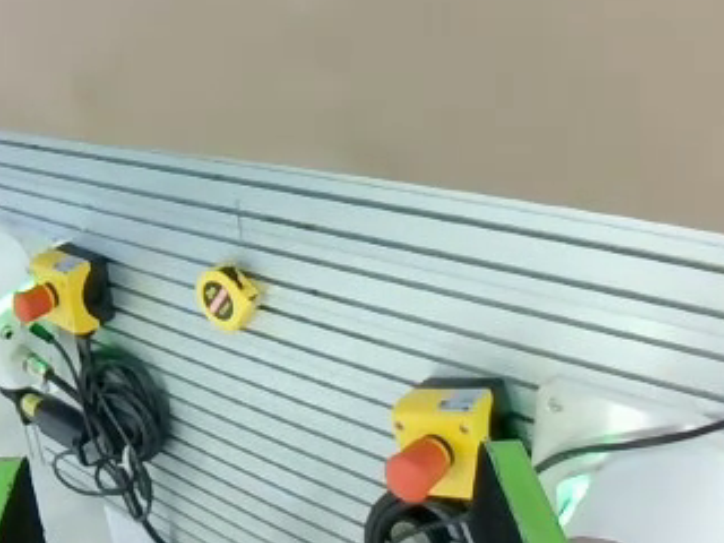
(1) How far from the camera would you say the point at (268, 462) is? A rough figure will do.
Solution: 84 cm
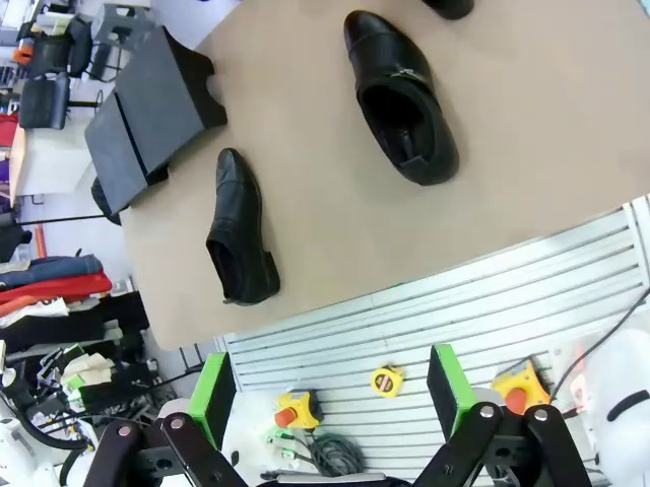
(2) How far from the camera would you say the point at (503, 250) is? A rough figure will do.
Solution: 40 cm
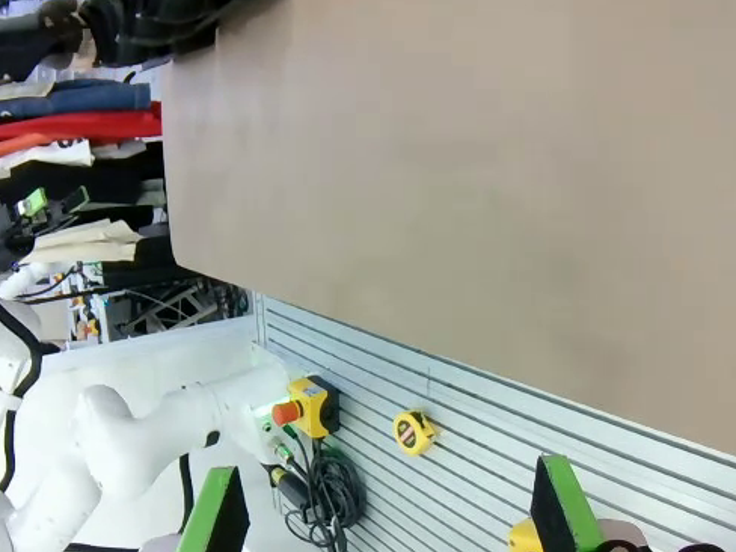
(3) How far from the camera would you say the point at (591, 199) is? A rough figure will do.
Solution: 33 cm
